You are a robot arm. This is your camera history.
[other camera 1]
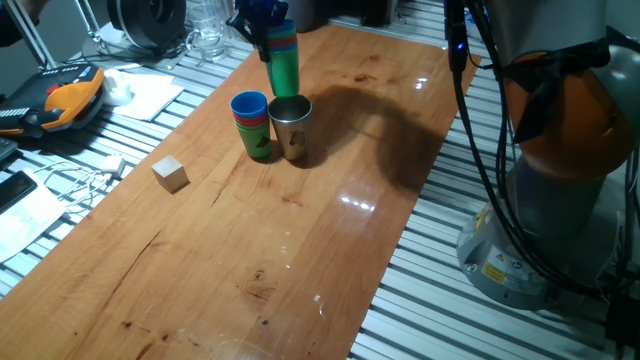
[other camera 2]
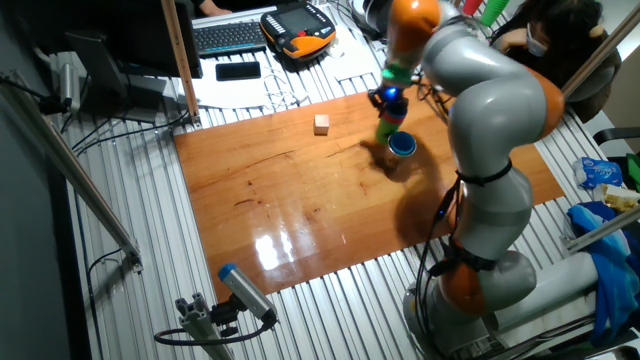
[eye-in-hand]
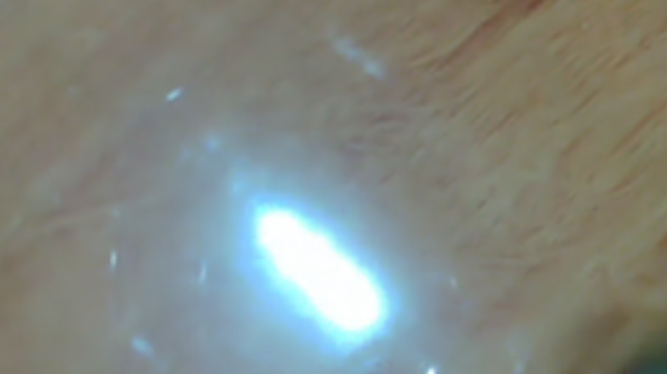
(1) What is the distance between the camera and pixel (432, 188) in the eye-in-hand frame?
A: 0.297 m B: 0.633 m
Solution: A: 0.297 m
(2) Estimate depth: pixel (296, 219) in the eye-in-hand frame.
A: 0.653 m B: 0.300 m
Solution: B: 0.300 m
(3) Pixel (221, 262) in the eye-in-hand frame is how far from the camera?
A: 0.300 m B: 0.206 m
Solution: A: 0.300 m
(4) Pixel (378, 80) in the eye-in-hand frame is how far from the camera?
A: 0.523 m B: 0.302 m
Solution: B: 0.302 m
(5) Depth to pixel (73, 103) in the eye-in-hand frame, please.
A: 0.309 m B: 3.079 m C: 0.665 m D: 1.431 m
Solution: A: 0.309 m
